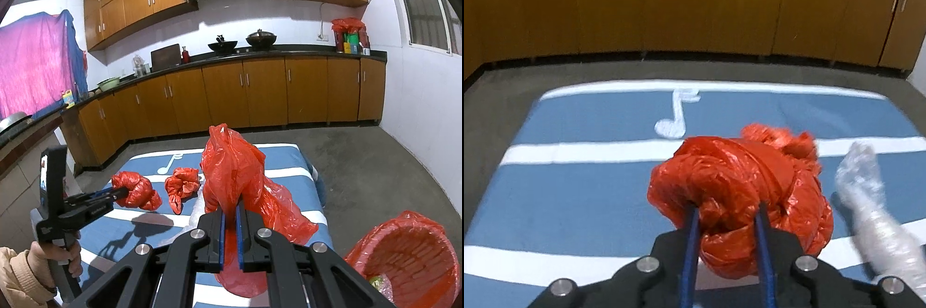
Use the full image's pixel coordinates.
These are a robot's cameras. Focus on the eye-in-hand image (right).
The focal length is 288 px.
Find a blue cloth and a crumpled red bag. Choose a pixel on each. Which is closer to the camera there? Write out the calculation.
Blue cloth: at (580, 191), depth ≈ 22.8 cm
Crumpled red bag: at (729, 191), depth ≈ 11.1 cm
Depths: 11.1 < 22.8
Closer: crumpled red bag
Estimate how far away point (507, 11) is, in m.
1.161
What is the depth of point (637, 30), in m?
1.429
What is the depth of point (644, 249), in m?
0.196
